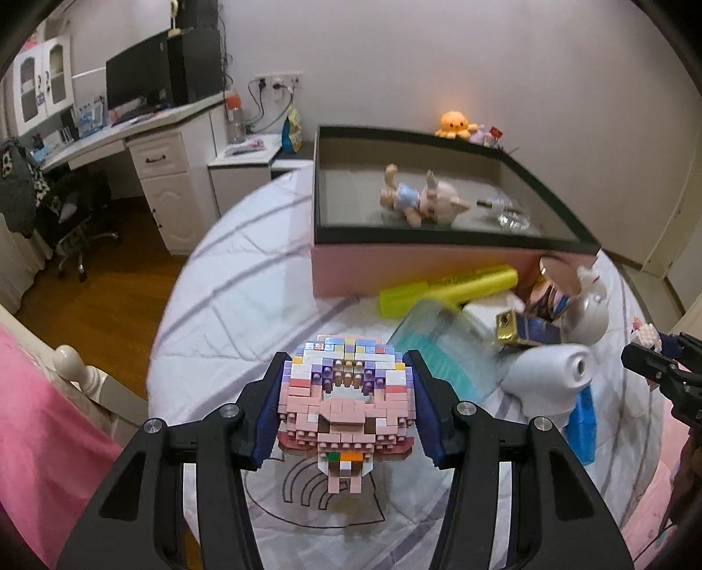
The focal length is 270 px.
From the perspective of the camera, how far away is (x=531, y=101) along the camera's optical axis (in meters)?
0.923

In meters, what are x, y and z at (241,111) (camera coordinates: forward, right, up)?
(1.059, -0.510, 0.875)

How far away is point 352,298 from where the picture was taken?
18.8 centimetres

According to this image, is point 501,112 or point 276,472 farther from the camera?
point 501,112

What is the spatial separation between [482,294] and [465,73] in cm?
138.8

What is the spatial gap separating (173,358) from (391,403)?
0.140 metres

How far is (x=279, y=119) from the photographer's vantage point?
1.172m

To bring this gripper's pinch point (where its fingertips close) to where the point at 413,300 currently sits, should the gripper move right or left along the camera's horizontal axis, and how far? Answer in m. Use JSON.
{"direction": "right", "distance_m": 0.044}

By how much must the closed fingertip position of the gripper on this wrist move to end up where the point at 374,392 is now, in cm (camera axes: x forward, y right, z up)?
(-4.1, 1.1, -0.2)

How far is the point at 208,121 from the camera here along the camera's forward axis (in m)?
0.909

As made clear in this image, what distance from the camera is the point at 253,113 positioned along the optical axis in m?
1.142

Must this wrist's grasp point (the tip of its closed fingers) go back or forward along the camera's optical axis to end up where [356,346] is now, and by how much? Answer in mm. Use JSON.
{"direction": "back", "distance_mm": 26}

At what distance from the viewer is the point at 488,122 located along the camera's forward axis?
108.2 centimetres

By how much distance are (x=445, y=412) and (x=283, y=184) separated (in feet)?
0.967

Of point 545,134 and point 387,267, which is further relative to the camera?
point 545,134

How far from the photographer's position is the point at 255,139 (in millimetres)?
1138

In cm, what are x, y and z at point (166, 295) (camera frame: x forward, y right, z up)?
(104.8, -81.4, -3.1)

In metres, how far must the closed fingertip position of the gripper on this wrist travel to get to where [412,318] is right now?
0.042

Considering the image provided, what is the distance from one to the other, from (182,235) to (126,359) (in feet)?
2.100

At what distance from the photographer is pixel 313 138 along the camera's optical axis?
1.261 meters

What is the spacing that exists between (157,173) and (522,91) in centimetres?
181.1

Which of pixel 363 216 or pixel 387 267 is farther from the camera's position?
pixel 363 216

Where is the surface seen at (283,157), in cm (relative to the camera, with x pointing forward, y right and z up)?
(110.2, -27.4, 59.4)

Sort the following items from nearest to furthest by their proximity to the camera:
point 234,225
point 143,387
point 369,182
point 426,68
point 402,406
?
1. point 402,406
2. point 234,225
3. point 369,182
4. point 143,387
5. point 426,68

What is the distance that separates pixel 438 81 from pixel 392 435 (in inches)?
57.13

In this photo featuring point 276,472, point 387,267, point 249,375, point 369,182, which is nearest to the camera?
point 276,472

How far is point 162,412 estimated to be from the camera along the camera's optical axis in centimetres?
12.4
